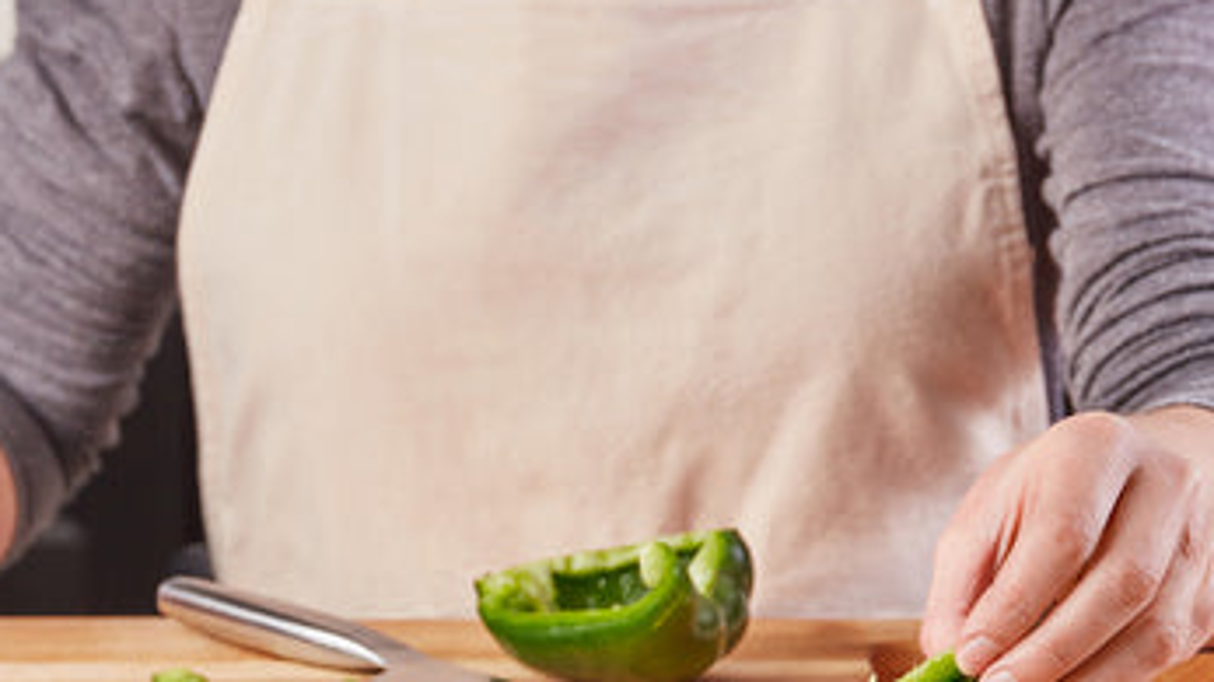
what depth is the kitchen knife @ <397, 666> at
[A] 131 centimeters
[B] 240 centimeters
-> [A]
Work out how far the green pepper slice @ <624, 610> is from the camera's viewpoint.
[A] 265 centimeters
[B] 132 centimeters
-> [B]
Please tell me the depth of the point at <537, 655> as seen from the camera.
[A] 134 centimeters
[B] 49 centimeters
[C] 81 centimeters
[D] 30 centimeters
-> [A]
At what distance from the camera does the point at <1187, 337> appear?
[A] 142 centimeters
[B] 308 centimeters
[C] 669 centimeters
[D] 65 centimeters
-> [A]
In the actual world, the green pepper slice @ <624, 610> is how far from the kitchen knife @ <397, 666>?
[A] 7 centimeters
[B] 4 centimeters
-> [A]
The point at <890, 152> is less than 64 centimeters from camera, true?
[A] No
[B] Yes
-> [A]
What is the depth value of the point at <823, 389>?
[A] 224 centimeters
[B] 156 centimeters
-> [B]
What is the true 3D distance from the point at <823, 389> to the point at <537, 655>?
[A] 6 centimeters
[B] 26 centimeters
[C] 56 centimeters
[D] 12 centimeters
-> [B]
